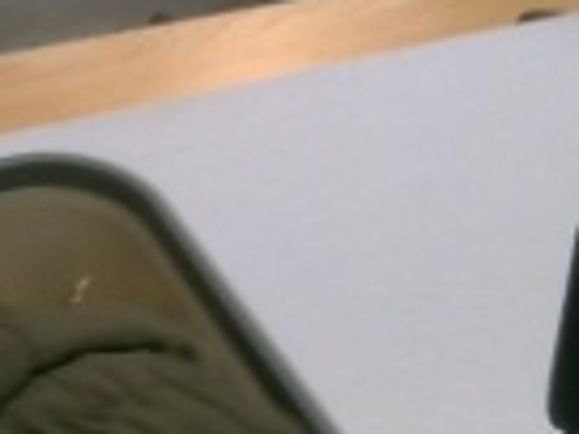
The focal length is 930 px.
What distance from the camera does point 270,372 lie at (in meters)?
0.242

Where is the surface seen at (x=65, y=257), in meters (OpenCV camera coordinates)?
(-0.075, 0.014, 0.304)

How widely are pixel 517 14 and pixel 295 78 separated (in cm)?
20.7

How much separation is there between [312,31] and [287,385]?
15.18 inches

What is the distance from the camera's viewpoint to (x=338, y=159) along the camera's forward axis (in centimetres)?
46.7

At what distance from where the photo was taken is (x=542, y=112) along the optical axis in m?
0.529

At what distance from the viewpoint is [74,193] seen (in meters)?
0.291

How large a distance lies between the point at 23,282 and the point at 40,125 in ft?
0.601

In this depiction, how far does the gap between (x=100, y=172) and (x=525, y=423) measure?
7.34 inches

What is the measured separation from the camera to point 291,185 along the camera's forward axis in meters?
0.446

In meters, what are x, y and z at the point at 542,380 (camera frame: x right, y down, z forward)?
(0.093, 0.063, 0.385)

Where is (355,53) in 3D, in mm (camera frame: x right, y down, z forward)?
(36, -98, 579)

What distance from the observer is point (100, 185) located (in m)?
0.289

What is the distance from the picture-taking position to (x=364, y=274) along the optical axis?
0.410 meters

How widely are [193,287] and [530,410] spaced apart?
0.163 m

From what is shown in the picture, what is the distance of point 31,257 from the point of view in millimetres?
300

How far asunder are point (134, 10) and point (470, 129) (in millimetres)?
1315

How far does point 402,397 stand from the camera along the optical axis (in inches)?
14.31
